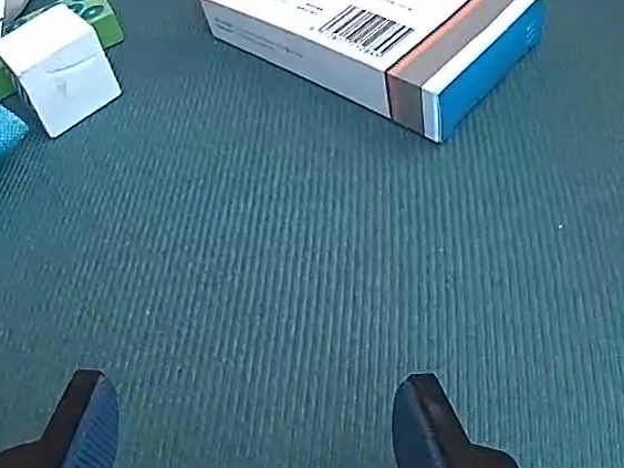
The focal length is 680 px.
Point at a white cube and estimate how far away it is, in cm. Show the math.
Location: (55, 55)
Edge pixels: (22, 91), (100, 42)
Apparent span = sqrt((100 - 22)**2 + (91 - 42)**2) = 92 px
Physical span ~ 3.0 cm
Distance from the camera = focal length * physical span / apparent span = 680 * 3.0 / 92 = 22.2 cm
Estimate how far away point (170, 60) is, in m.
0.244
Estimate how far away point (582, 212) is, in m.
0.165
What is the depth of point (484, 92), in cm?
19.4
